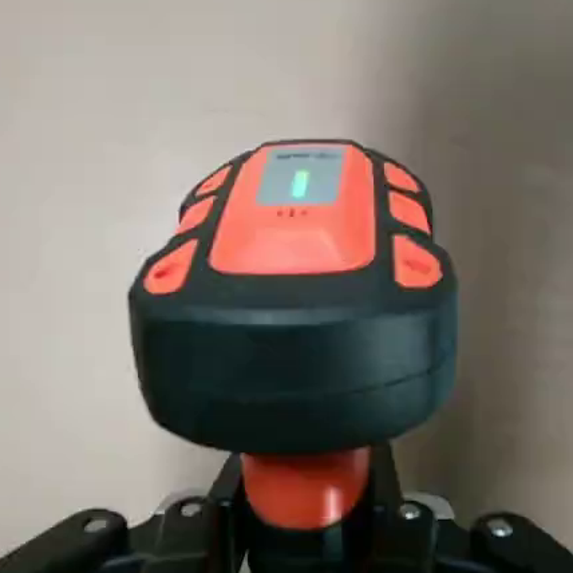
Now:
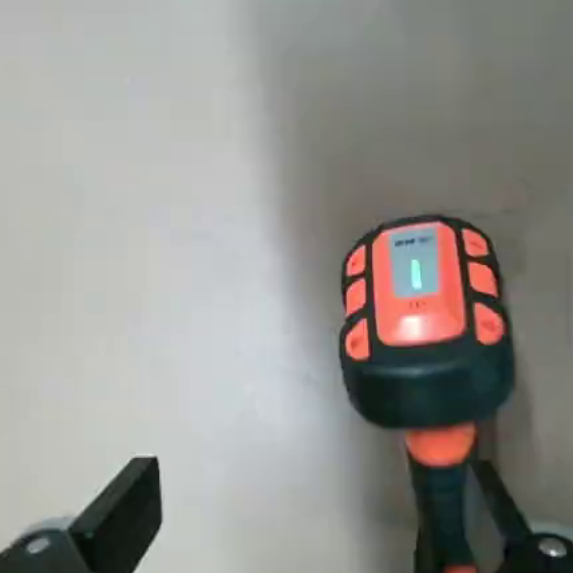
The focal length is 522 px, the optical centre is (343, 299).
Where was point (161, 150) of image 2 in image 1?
[87, 6]
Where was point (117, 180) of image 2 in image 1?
[50, 18]
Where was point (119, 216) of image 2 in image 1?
[46, 45]
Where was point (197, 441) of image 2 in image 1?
[66, 232]
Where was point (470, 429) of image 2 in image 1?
moved
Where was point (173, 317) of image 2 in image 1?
[69, 133]
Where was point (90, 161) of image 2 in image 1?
out of view
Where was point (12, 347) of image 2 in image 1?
out of view
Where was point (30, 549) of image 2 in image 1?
on the gripper
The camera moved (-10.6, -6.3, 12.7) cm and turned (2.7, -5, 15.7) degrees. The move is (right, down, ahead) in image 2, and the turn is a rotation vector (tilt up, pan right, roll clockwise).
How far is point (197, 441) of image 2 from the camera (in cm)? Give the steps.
Same point in image 1: (66, 232)
Lens distortion: small
Without the rotation = (66, 232) rotated by (-2.7, 5, -15.7) degrees = (118, 327)
Parallax in y = 327 - 441 = -114 px
Pixels from centre = 327 - 299 = 28 px
Depth = (focal length · move down - pixels from centre · move ahead) / parallax = (522 · (-6.3) - 28 · 12.7) / (-114) = (-3288.6 - 355.6) / (-114) = -3644.2 / (-114) = 32.0 cm
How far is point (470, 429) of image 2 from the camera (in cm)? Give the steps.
Same point in image 1: it moved, so can't triangulate
Depth by eye ≈ 20.7 cm
